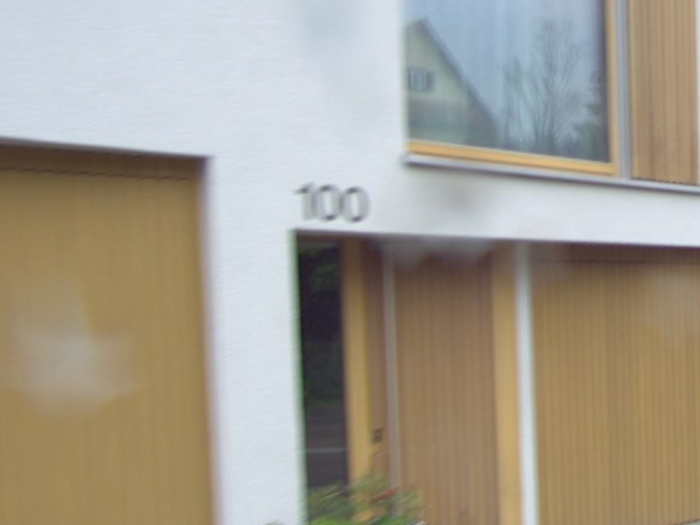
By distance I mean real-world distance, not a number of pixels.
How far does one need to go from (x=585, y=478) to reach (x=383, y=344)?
2.01m

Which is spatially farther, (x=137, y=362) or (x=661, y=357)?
(x=661, y=357)

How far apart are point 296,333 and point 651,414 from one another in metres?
3.38

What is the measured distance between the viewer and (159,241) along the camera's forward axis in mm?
5707

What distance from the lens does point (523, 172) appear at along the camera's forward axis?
22.1 feet

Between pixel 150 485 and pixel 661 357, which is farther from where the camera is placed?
pixel 661 357

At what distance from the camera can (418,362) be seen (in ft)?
22.2

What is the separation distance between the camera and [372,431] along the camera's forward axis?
6665mm

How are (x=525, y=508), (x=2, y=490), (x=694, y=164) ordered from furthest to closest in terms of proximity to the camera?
(x=694, y=164) → (x=525, y=508) → (x=2, y=490)

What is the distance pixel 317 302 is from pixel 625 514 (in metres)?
3.31

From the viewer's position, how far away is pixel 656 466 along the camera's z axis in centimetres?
775

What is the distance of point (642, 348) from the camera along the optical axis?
7.76 meters

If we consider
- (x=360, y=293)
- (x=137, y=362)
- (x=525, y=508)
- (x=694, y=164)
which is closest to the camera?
(x=137, y=362)

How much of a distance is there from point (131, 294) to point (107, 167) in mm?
634

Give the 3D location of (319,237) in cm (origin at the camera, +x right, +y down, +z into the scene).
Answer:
(-16, -13, 599)

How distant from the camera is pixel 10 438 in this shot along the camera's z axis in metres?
5.31

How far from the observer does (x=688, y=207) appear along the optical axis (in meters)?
7.73

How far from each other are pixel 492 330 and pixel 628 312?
1.30 m

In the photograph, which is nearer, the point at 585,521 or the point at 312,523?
the point at 312,523

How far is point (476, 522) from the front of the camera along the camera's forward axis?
697 cm

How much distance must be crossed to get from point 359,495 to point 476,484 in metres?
1.58

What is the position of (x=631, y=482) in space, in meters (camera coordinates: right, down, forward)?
(2.21, 1.68, 7.63)

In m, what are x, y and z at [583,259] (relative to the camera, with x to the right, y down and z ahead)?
(1.78, -0.03, 7.56)
